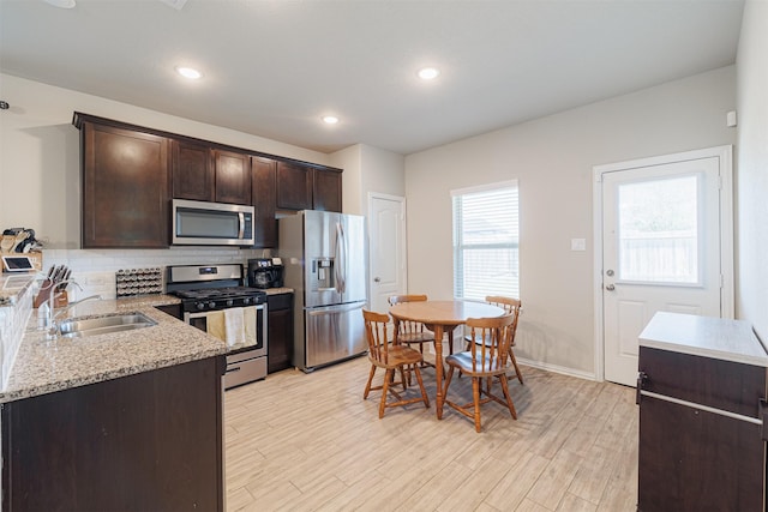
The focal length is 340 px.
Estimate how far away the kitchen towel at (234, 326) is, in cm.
318.6
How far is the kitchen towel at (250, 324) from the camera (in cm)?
331.4
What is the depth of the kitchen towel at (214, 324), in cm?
308.1
